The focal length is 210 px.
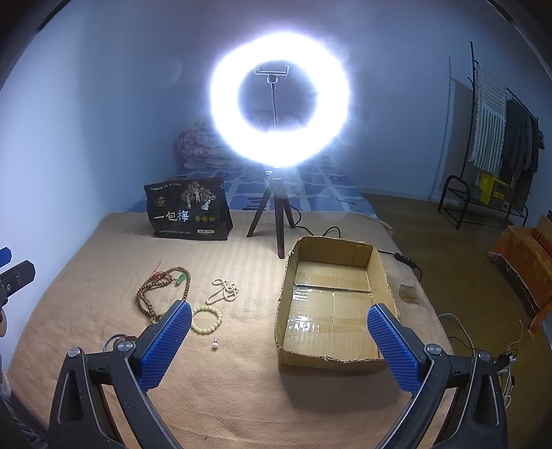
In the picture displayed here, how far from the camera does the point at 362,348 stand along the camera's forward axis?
0.283 metres

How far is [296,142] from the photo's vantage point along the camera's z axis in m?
0.397

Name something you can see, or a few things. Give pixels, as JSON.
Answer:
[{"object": "clothes rack", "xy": [472, 115]}, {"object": "cable", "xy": [397, 256]}]

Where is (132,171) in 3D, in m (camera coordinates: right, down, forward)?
(-0.647, -0.305, 0.748)

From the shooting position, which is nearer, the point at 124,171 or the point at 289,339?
the point at 289,339

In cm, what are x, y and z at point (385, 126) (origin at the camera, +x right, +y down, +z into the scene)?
(91.6, -96.4, 144.3)

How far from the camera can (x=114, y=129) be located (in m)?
0.566

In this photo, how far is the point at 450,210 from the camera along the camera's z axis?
153.1 centimetres

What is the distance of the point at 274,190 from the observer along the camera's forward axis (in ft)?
1.533

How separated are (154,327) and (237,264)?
0.388 m

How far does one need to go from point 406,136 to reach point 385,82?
20.44 inches

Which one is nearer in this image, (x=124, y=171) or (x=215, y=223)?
(x=215, y=223)

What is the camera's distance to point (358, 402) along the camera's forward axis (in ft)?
0.711

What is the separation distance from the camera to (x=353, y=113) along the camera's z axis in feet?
4.657

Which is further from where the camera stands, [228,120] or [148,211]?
[148,211]

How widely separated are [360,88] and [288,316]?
176.8cm

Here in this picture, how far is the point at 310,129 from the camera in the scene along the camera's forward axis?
1.236 feet

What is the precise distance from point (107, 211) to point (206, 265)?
1.817ft
